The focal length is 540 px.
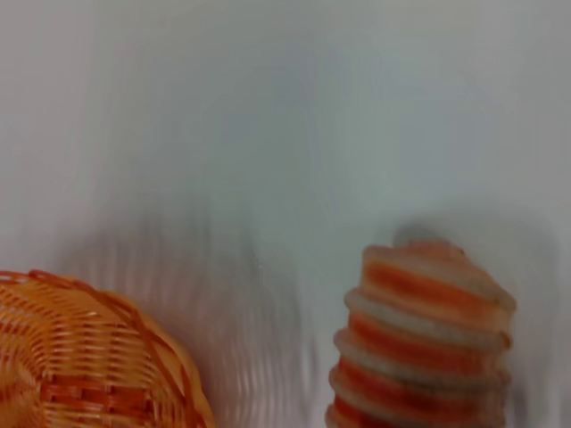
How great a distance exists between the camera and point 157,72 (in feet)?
1.000

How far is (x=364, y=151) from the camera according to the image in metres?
0.244

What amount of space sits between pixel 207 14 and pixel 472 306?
0.203 m

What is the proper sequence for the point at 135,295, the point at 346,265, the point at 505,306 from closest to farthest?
the point at 505,306, the point at 346,265, the point at 135,295

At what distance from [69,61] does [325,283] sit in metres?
0.218

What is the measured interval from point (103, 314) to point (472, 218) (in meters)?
0.196

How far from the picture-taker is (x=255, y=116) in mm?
272

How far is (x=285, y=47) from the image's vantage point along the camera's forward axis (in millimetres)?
265

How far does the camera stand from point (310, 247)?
10.06 inches

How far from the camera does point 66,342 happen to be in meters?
0.309

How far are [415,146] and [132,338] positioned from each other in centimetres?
17.7

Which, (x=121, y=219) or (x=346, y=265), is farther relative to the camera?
(x=121, y=219)

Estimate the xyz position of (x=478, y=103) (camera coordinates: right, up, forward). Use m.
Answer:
(0.076, 0.045, 0.220)

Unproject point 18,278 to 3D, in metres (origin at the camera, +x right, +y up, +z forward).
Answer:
(-0.142, -0.033, 0.284)

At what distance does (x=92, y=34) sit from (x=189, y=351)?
0.650 ft

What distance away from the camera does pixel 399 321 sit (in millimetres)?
187

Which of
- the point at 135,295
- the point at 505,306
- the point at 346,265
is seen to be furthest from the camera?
the point at 135,295

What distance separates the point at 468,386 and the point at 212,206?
0.155 m

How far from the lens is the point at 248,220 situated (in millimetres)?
272

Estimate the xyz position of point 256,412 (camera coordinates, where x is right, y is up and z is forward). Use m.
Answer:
(-0.017, -0.097, 0.268)

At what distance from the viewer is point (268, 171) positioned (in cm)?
26.8

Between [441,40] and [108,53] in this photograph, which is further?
[108,53]

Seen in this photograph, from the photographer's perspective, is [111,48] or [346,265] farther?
[111,48]
